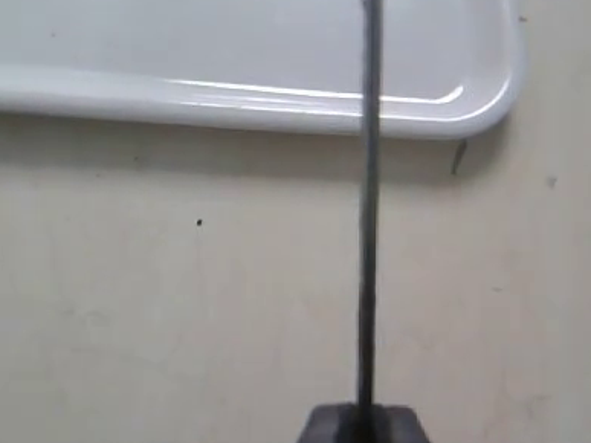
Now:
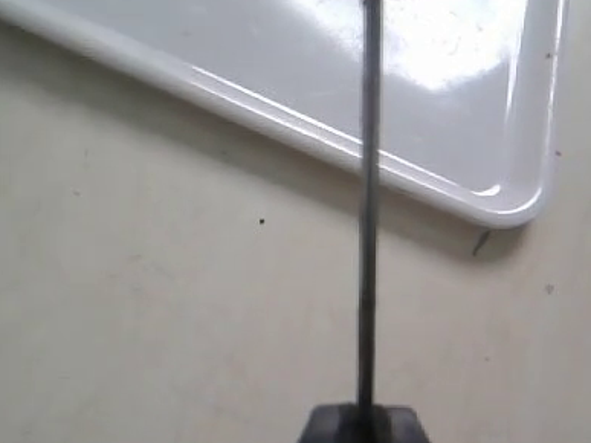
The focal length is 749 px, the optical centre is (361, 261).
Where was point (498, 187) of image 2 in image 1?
[463, 84]
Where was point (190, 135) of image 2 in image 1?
[91, 151]
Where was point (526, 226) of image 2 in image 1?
[506, 119]
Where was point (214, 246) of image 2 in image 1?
[153, 269]
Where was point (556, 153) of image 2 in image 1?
[524, 18]
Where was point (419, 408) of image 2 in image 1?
[433, 373]
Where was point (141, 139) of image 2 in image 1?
[37, 176]
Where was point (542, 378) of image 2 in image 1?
[569, 289]
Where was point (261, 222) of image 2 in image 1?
[200, 223]
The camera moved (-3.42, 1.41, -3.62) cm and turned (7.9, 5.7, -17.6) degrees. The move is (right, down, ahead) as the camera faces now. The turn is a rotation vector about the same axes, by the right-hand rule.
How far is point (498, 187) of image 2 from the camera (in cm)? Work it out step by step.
Match in image 1: (463, 84)
Lens distortion: small
With the camera's turn undone = (463, 84) rotated by (-7.9, -5.7, 17.6) degrees = (419, 217)
Shift in x = 419 - 498 = -79 px
Pixels from centre = 419 - 361 = 58 px
Depth = (focal length · move right - pixels from centre · move ahead) / shift = (749 · (-3.42) - 58 · (-3.62)) / (-79) = (-2561.58 - (-209.96)) / (-79) = -2351.62 / (-79) = 29.8 cm
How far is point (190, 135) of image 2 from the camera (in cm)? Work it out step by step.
Match in image 1: (91, 151)
Lens distortion: small
With the camera's turn undone = (91, 151) rotated by (-7.9, -5.7, 17.6) degrees = (42, 162)
Shift in x = 42 - 190 = -148 px
Pixels from centre = 42 - 361 = -319 px
Depth = (focal length · move right - pixels from centre · move ahead) / shift = (749 · (-3.42) - (-319) · (-3.62)) / (-148) = (-2561.58 - 1154.78) / (-148) = -3716.36 / (-148) = 25.1 cm
